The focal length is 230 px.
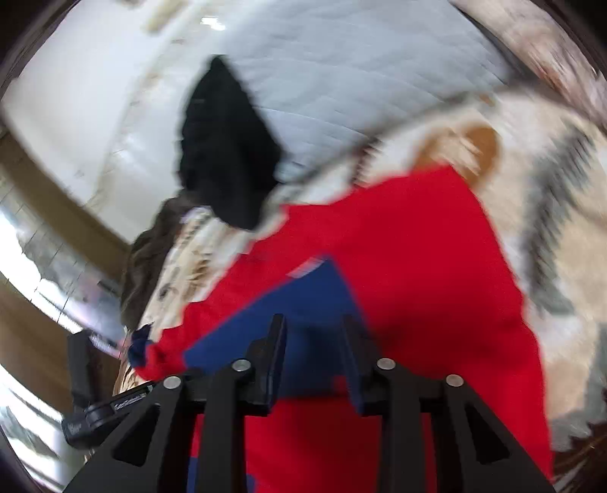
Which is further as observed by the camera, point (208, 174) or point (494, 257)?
point (208, 174)

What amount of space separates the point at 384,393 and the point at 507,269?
114mm

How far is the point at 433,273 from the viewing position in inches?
5.75

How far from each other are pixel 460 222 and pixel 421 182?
6.6cm

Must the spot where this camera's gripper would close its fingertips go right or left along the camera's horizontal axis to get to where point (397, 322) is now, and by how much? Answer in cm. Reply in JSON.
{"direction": "right", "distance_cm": 5.9}

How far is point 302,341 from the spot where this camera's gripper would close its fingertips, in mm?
52

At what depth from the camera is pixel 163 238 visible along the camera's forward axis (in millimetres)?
649

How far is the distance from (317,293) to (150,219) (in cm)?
119.3

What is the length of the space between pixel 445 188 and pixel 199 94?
0.685 m

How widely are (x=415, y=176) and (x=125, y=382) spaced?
783mm

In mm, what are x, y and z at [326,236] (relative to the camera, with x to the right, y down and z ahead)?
(19, -23, 239)

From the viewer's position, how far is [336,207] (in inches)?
9.84

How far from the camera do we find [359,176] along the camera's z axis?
28.5cm

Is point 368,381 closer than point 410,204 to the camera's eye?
Yes

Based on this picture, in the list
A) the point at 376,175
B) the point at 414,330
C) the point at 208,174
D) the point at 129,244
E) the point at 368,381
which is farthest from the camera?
the point at 129,244

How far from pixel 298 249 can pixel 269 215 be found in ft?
0.536

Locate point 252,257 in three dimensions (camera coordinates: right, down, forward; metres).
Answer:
(-0.075, -0.002, 0.313)

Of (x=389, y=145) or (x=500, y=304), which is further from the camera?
(x=389, y=145)

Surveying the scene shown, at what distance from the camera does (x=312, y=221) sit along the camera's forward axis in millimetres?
260

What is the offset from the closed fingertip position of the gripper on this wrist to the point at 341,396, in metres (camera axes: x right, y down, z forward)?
(0.021, 0.054, 0.004)

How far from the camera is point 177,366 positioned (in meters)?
0.268

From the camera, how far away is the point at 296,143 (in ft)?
1.057

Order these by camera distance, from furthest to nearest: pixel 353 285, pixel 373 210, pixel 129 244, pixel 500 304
pixel 129 244 > pixel 373 210 > pixel 353 285 > pixel 500 304

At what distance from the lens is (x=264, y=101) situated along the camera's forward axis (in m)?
0.311

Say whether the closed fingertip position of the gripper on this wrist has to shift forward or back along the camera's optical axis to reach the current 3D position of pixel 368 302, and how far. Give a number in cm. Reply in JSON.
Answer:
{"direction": "forward", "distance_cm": 3.9}

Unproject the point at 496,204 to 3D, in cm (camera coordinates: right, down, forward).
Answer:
(15.6, -4.5, 14.3)

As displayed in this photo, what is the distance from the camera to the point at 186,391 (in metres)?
0.066
